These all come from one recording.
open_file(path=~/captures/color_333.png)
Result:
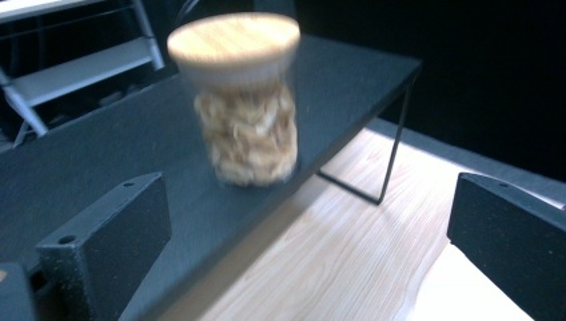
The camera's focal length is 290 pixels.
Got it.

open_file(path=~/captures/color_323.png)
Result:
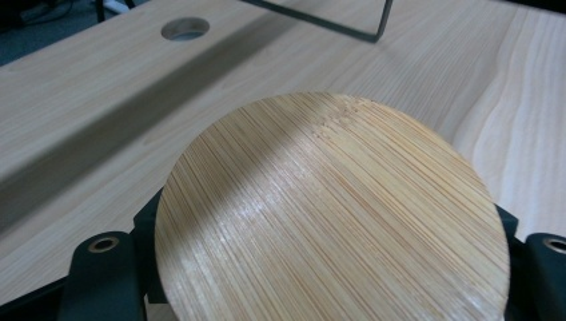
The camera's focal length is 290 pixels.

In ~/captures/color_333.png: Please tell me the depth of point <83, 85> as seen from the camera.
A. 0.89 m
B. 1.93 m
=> B
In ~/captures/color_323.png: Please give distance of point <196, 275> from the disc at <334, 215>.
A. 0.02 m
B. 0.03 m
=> B
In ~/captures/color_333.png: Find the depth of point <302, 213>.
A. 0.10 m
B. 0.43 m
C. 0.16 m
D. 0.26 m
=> B
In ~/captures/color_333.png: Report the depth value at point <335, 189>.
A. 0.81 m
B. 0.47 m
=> B
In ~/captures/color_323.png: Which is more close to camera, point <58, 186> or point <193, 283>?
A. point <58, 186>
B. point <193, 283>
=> B
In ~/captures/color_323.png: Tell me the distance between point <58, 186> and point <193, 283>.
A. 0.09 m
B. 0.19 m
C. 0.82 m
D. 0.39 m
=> B
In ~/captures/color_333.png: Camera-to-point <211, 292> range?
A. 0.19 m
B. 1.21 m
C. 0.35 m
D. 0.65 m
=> C
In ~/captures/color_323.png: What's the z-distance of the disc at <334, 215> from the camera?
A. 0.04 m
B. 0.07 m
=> B
